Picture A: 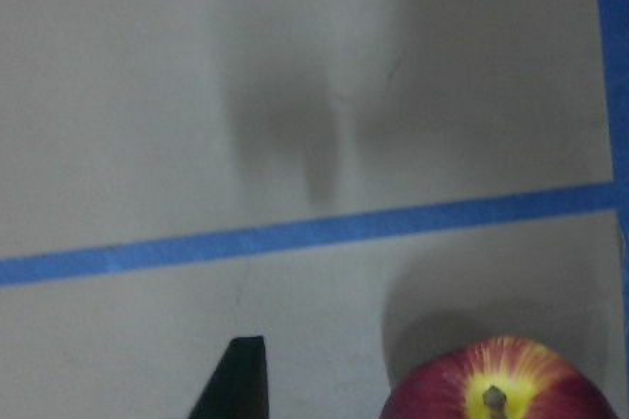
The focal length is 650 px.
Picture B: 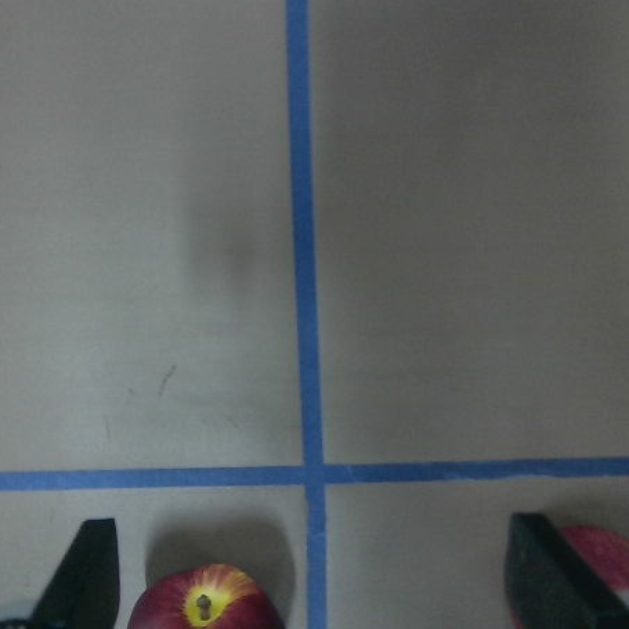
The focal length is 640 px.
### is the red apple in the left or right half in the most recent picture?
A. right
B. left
B

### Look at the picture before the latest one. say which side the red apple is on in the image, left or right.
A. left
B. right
B

